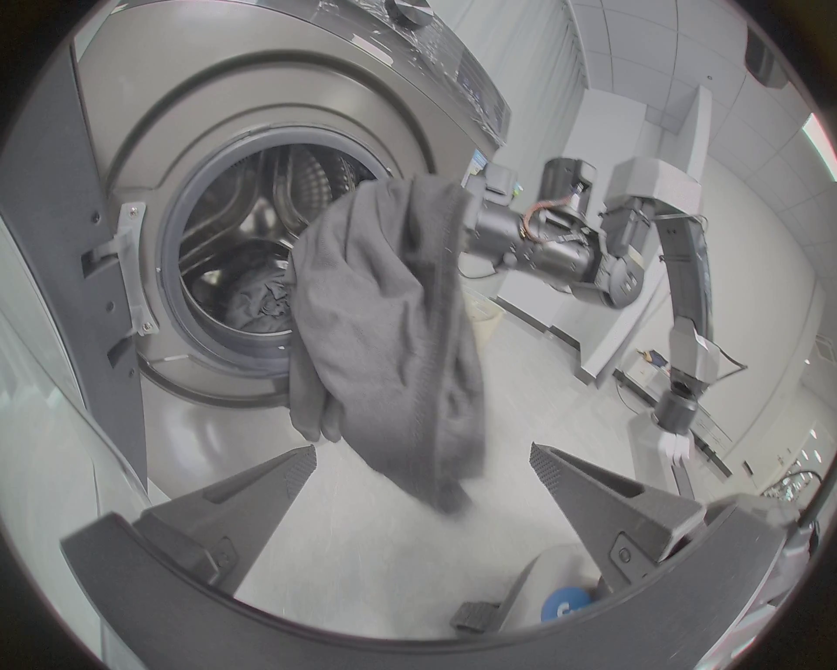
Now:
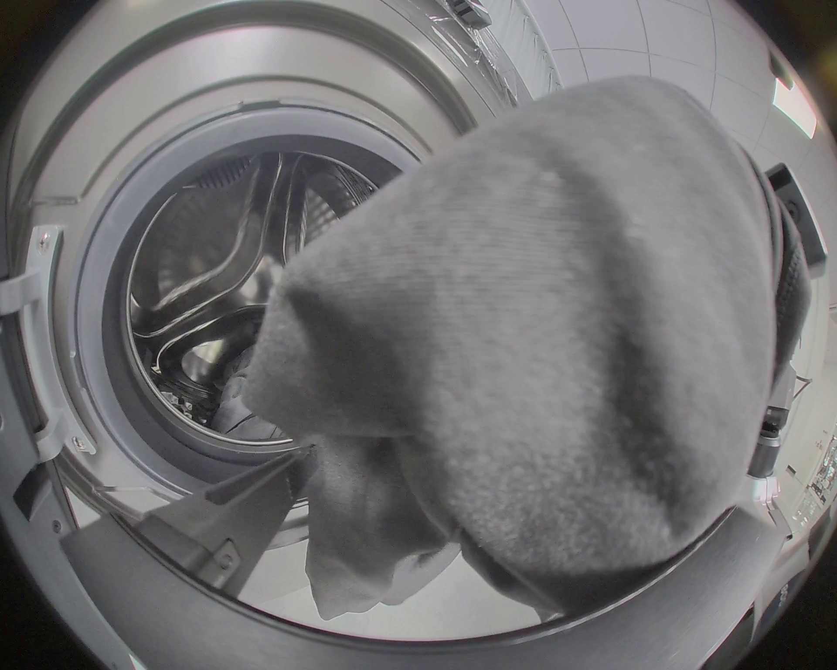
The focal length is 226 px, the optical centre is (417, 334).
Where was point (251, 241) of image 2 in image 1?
[248, 189]
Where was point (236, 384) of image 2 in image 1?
[239, 300]
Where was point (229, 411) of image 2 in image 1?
[235, 318]
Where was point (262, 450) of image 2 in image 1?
[261, 338]
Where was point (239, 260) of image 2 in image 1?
[238, 204]
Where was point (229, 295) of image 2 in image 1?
[232, 230]
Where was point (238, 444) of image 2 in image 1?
[244, 334]
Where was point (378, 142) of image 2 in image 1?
[330, 141]
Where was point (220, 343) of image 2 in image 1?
[223, 271]
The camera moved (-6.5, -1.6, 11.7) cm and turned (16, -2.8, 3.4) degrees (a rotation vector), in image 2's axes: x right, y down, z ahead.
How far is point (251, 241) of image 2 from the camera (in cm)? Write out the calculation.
Match in image 1: (248, 189)
Lens distortion: too large to triangulate
Depth by eye ≈ 28.9 cm
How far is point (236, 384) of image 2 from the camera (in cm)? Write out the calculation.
Match in image 1: (239, 300)
Lens distortion: too large to triangulate
Depth by eye ≈ 28.4 cm
